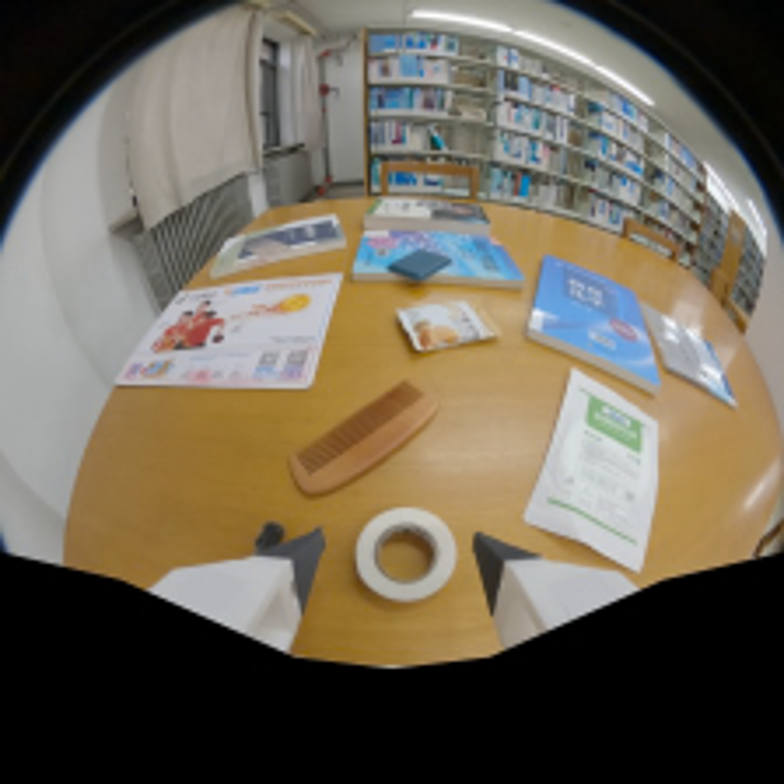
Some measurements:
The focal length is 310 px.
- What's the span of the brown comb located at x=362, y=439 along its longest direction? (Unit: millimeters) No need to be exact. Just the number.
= 132
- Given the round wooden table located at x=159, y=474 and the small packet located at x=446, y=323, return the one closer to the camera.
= round wooden table
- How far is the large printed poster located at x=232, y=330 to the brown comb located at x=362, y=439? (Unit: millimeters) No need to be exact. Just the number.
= 241
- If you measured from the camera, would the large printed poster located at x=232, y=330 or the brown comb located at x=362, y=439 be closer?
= brown comb
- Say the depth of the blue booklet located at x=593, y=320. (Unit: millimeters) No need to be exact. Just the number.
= 353
